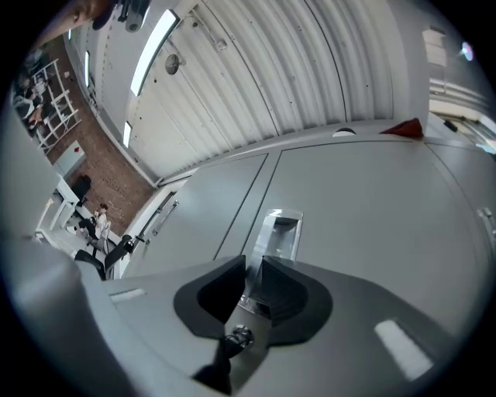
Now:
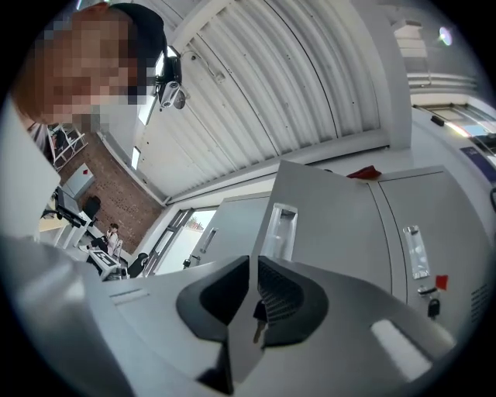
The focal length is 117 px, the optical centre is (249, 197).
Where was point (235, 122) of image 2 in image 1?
[233, 94]
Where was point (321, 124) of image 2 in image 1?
[329, 104]
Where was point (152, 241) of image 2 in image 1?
[141, 223]
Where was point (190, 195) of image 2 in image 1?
[181, 176]
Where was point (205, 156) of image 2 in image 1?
[199, 132]
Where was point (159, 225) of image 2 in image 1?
[148, 207]
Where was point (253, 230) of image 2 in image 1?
[226, 201]
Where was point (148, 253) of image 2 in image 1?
[136, 235]
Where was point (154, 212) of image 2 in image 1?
[145, 193]
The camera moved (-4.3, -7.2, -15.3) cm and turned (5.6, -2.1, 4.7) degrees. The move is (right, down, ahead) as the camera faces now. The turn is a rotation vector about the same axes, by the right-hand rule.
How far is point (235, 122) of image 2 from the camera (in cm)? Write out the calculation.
Same point in image 1: (233, 94)
Lens distortion: too large to triangulate
Depth ≈ 128.5 cm
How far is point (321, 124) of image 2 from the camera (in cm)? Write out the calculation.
Same point in image 1: (329, 104)
Lens distortion: too large to triangulate
Depth ≈ 98.7 cm
